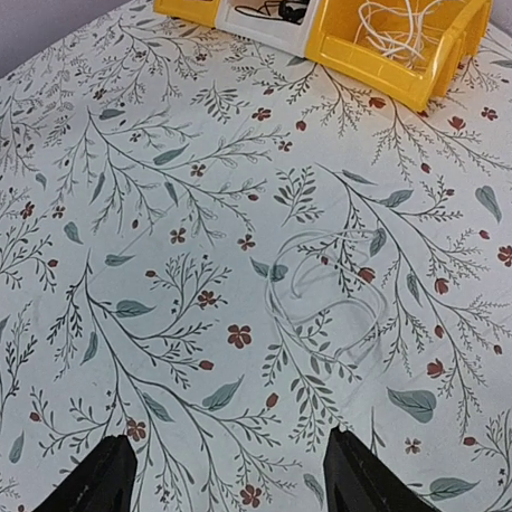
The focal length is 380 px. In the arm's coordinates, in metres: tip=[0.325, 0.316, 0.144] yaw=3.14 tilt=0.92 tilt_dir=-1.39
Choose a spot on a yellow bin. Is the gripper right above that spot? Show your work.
Yellow bin: pixel (457, 25)
Spot straight below the gripper: (279, 439)
Gap right in the image ≈ 0.181 m
Gap up in the image ≈ 0.263 m
Image right, in the arm's axes = (cos(yaw), sin(yaw)) = (cos(3.14), sin(3.14)) = (-1.000, 0.002)
Image up, in the arm's axes = (-sin(yaw), cos(yaw)) = (-0.002, -1.000)
Move = gap right × image right + gap up × image up = 0.181 × (-1.000, 0.002) + 0.263 × (-0.002, -1.000) = (-0.182, -0.263) m
Goal = tip + move = (0.325, 0.316) + (-0.182, -0.263) = (0.143, 0.053) m
Length of the move = √((-0.182)² + (-0.263)²) = 0.320 m
Lined up (within 0.02 m)? 0.320 ≥ 0.02, so no
